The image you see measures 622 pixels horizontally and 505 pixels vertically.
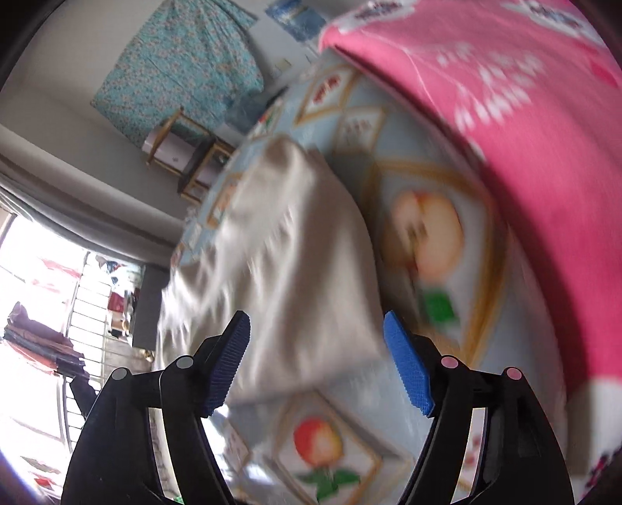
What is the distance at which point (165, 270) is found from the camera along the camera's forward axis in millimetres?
1454

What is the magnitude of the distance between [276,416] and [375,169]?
27.2 cm

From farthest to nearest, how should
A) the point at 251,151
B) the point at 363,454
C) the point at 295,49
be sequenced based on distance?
the point at 295,49
the point at 251,151
the point at 363,454

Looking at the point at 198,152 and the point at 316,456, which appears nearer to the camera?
the point at 316,456

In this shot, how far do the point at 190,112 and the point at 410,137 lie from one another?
1.93m

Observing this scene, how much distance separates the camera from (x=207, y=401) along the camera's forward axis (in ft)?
0.20

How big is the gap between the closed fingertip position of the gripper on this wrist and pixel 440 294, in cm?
8.1

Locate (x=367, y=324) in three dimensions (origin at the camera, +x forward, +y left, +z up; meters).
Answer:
(0.152, -0.033, -0.046)

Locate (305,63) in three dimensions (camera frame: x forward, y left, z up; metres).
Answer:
(1.381, 0.089, 1.435)

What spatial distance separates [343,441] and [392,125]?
0.30 meters

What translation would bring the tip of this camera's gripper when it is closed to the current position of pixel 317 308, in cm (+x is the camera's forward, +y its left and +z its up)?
(5.6, 0.2, -0.6)

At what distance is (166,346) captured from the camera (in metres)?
0.37

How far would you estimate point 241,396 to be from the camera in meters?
0.22

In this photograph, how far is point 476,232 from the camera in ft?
0.45

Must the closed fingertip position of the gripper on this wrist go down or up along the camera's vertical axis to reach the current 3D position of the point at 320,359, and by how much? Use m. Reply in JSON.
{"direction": "down", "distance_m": 0.043}

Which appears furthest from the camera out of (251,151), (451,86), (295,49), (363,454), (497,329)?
(295,49)

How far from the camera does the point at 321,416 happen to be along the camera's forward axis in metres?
0.18

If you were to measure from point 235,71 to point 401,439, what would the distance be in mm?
2002

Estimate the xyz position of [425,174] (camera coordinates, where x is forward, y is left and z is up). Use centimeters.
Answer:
(17.3, -8.8, 6.5)

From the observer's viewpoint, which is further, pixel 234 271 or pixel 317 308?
pixel 234 271

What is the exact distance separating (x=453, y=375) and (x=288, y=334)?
15.2cm

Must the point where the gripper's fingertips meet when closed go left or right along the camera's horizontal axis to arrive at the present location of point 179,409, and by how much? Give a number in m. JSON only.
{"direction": "left", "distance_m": 0.041}

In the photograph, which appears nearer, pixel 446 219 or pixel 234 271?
pixel 446 219

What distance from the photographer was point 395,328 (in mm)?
99

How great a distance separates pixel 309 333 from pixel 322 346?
1.6 cm

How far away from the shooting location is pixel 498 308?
4.48 inches

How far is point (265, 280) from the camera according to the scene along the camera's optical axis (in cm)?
22.7
